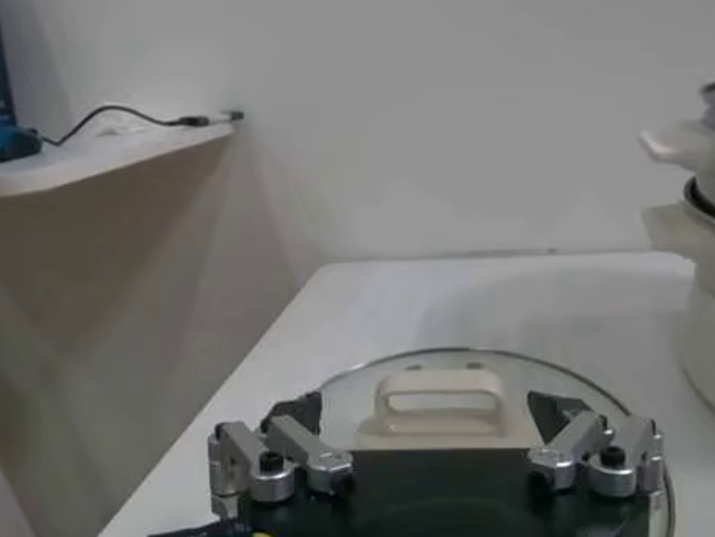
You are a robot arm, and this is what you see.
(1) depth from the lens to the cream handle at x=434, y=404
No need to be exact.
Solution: ~34 centimetres
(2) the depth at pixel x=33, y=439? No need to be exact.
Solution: ~105 centimetres
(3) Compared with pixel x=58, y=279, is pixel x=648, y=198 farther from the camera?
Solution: no
